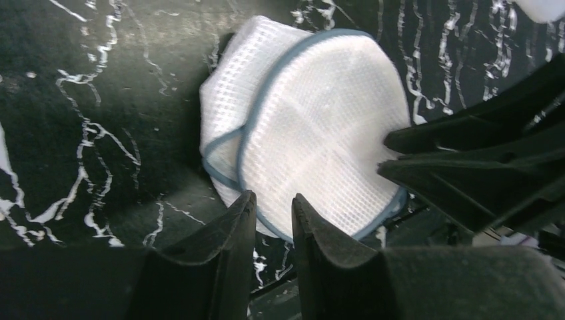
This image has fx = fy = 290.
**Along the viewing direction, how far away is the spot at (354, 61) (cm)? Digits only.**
20.4

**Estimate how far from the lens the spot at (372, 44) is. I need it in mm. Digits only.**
205

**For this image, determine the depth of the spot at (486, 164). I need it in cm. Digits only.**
16.7

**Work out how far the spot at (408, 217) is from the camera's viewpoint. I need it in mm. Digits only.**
343

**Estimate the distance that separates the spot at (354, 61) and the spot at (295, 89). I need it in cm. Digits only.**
5.4

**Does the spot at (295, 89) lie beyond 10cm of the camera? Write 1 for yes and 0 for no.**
1

